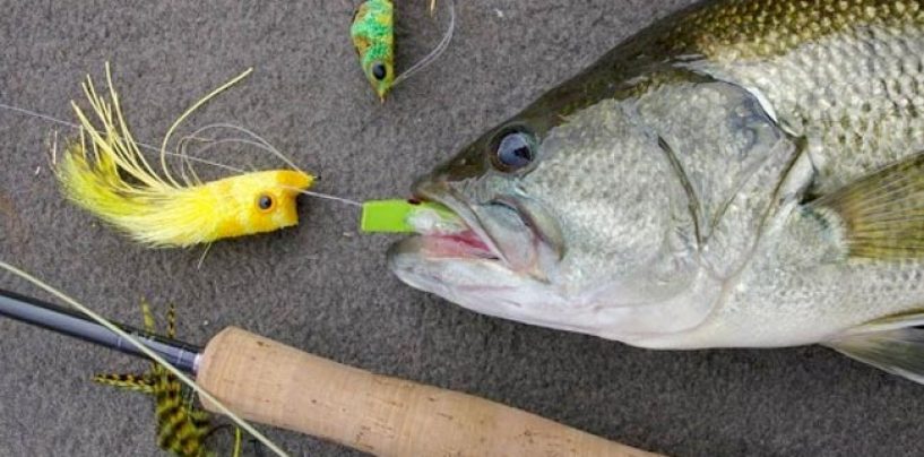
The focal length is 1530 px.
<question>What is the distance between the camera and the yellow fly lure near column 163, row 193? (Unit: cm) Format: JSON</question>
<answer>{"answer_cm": 49.5}</answer>
